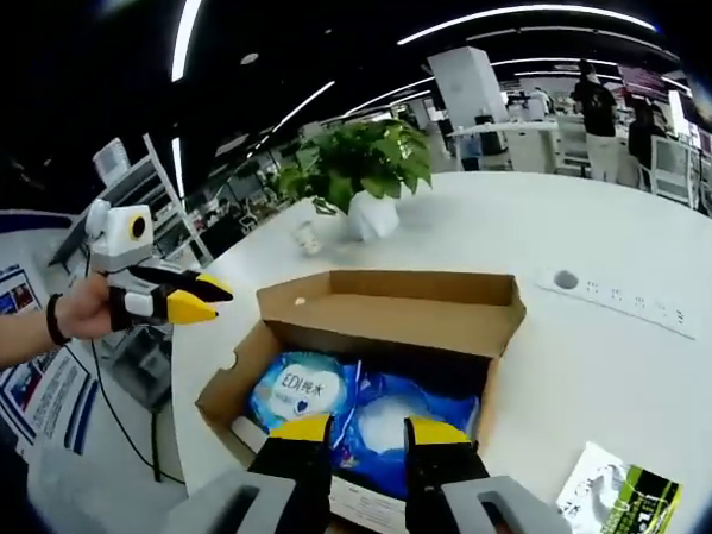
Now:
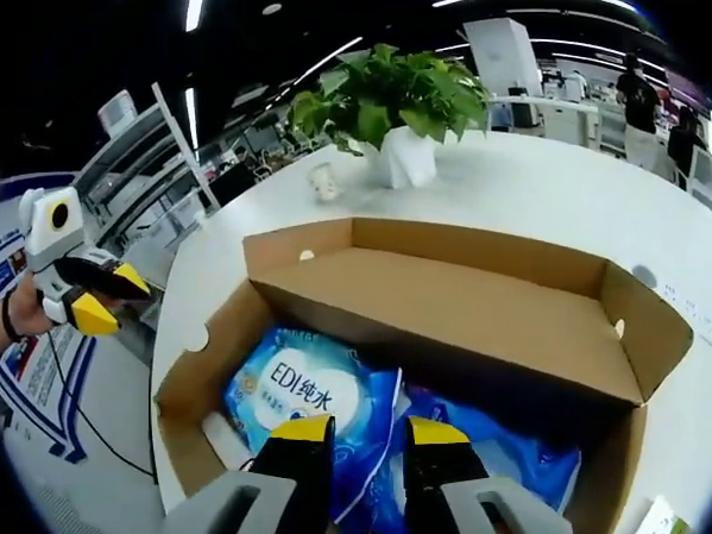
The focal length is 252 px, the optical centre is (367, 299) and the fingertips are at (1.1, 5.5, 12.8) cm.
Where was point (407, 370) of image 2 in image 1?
[366, 361]
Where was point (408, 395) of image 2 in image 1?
[367, 377]
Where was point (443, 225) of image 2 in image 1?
[395, 270]
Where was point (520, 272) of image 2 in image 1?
[451, 297]
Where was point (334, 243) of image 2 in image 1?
[318, 290]
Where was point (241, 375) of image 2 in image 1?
[260, 386]
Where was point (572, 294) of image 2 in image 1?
[486, 305]
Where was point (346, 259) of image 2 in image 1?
[329, 302]
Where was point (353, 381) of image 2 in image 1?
[336, 376]
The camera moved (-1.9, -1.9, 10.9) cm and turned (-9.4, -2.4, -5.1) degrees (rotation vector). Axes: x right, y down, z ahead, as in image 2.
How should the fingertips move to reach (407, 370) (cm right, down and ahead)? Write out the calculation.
Same point in image 1: (366, 361)
Lens distortion: small
Corrected for the turn = (366, 361) rotated by (9.4, 2.4, 5.1) degrees = (373, 319)
Parallax in y = 319 − 370 = -51 px
Pixels from centre = 319 − 299 = 20 px
Depth = (focal length × move down − pixels from centre × move ahead) / parallax = (252 × (-1.9) − 20 × 10.9) / (-51) = (-478.8 − 218) / (-51) = -696.8 / (-51) = 13.7 cm
Right of the camera = (x − centre x) × depth / focal length = (407 − 367) × 13.7 / 252 = 2.2 cm
Down from the camera = (y − centre y) × depth / focal length = (370 − 299) × 13.7 / 252 = 3.9 cm
From the fingertips = (right, down, depth) − fingertips = (2.2, 3.9, 13.7) − (1.1, 5.5, 12.8) = (1.1, -1.6, 0.9) cm
Between the fingers? maybe
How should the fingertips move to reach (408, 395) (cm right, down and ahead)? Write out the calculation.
Same point in image 1: (367, 377)
Lens distortion: small
Corrected for the turn = (367, 377) rotated by (9.4, 2.4, 5.1) degrees = (372, 334)
Parallax in y = 334 − 395 = -61 px
Pixels from centre = 334 − 299 = 35 px
Depth = (focal length × move down − pixels from centre × move ahead) / parallax = (252 × (-1.9) − 35 × 10.9) / (-61) = (-478.8 − 381.5) / (-61) = -860.3 / (-61) = 14.1 cm
Right of the camera ≈ 2.4 cm
Down from the camera ≈ 5.7 cm
From the fingertips = (right, down, depth) − fingertips = (2.4, 5.7, 14.1) − (1.1, 5.5, 12.8) = (1.3, 0.2, 1.3) cm
Between the fingers? maybe
